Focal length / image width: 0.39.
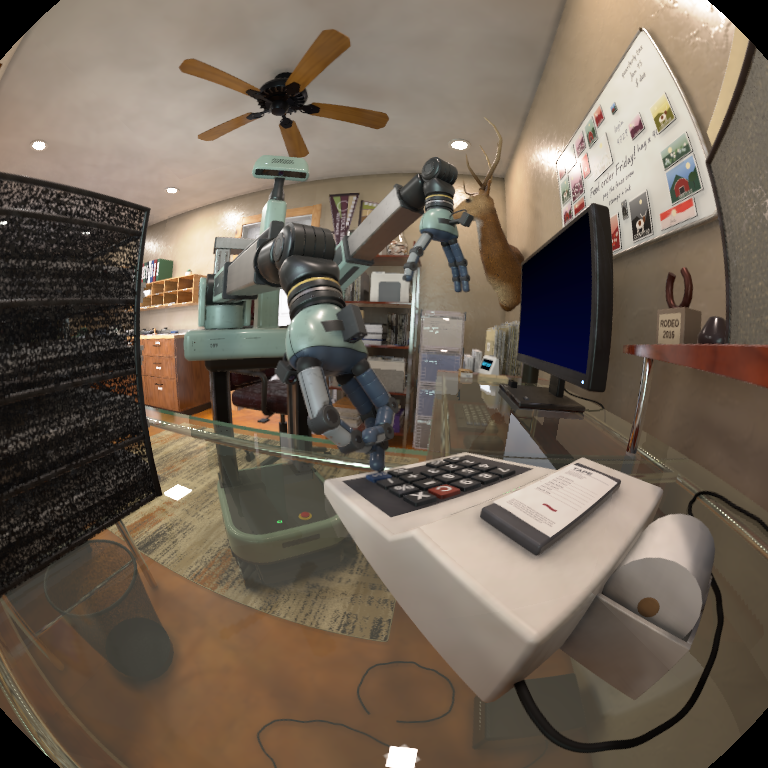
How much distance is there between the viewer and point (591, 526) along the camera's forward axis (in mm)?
137

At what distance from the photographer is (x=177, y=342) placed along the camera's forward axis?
248.6 centimetres

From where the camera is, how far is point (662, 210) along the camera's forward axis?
0.41 m

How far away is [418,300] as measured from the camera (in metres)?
2.50

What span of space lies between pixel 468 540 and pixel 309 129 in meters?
2.52

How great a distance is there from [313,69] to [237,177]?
187.4 centimetres

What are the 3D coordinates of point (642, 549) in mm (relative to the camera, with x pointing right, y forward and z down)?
(135, 100, 86)

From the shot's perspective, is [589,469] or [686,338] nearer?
[589,469]

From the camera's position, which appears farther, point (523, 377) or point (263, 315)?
point (523, 377)

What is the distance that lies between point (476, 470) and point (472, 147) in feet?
8.23

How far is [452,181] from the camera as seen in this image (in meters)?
0.52

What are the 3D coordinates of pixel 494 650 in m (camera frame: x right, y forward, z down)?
(0.048, 0.088, 0.115)

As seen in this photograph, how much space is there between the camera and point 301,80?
90.6cm

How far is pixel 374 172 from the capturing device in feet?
7.74

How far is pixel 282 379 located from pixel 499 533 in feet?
0.86

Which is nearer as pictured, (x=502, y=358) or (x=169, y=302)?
(x=502, y=358)

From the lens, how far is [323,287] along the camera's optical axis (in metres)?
0.28

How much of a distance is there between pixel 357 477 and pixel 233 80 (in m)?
1.79

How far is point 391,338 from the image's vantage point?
2279mm

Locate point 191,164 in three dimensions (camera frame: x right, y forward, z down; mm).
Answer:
(-1714, 1803, -1955)

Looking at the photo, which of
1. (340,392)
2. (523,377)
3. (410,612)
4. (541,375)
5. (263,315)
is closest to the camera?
(410,612)

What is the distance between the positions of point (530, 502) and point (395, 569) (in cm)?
9.3

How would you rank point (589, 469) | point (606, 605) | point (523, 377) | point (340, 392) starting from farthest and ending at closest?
point (340, 392) → point (523, 377) → point (589, 469) → point (606, 605)
